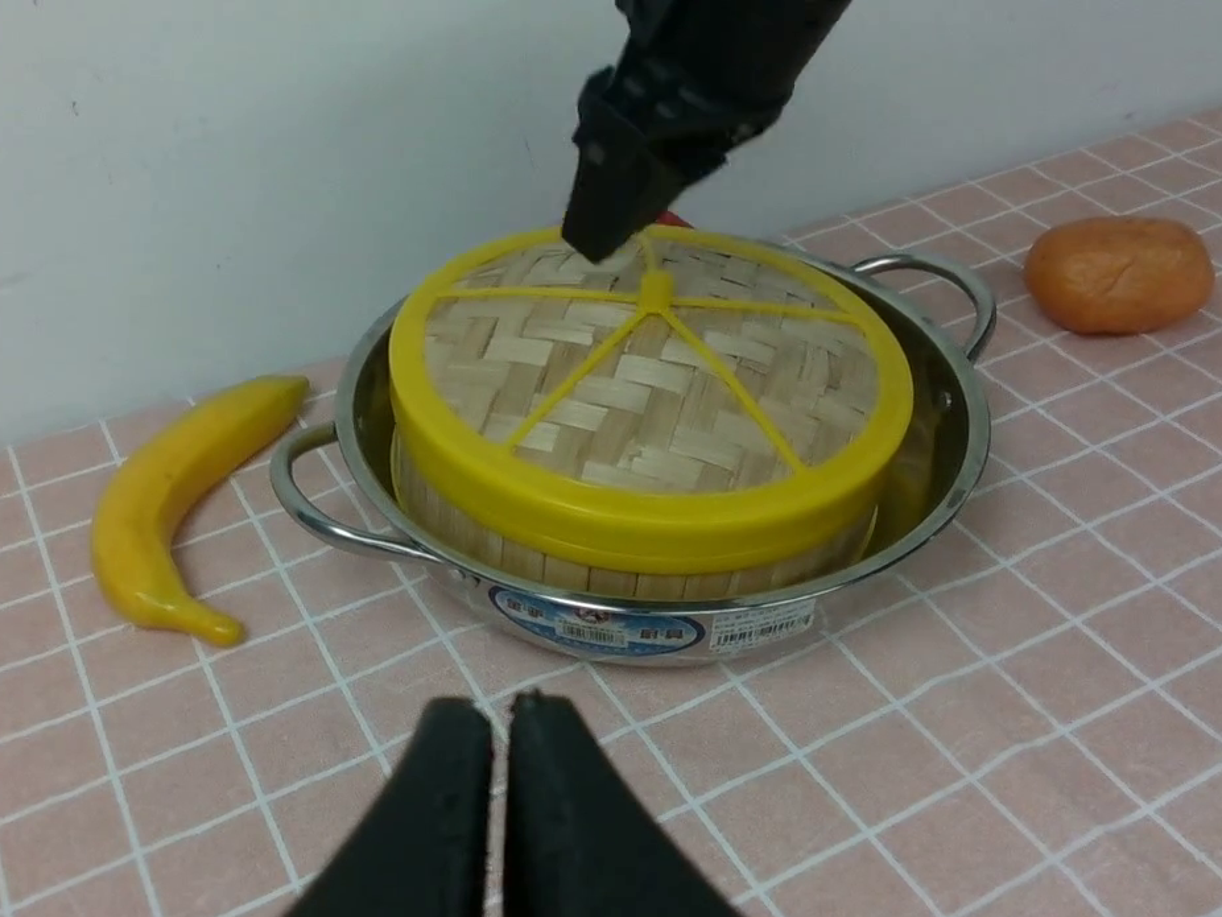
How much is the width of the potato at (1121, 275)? approximately 6.1 cm
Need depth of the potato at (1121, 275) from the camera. approximately 61.3 cm
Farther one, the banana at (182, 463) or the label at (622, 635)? the banana
